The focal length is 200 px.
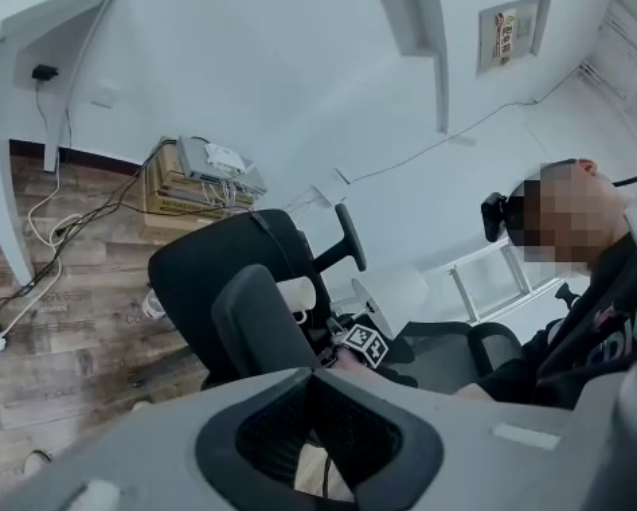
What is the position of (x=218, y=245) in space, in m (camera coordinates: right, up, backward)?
(-0.213, 0.024, -0.407)

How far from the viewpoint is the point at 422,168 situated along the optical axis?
50.72 inches

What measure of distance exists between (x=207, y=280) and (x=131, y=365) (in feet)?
1.784

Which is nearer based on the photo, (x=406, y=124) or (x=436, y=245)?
(x=406, y=124)

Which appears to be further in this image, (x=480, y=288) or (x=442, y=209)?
(x=442, y=209)

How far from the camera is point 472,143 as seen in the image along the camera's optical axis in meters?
1.150

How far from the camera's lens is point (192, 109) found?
647mm

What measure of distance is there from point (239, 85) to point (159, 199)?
21.66 inches

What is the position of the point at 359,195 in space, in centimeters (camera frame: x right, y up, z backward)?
(29.9, 43.8, -146.0)

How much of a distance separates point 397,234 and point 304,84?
3.467 ft

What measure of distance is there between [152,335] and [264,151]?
3.231 ft

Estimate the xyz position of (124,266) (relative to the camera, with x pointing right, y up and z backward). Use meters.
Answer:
(-0.748, -0.032, -0.600)

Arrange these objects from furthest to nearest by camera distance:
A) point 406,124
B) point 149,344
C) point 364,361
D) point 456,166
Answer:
point 456,166, point 406,124, point 149,344, point 364,361

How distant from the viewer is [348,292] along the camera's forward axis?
5.106ft

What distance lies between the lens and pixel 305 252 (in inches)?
27.34

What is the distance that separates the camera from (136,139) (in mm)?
615

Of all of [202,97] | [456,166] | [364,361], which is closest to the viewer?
[364,361]

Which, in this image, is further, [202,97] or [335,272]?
[335,272]

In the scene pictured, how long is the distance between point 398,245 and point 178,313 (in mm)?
1357

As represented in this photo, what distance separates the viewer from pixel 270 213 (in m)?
0.617

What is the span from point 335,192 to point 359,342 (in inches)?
46.98

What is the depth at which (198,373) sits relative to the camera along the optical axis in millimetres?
654

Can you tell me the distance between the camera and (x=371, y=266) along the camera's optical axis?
1.459 meters
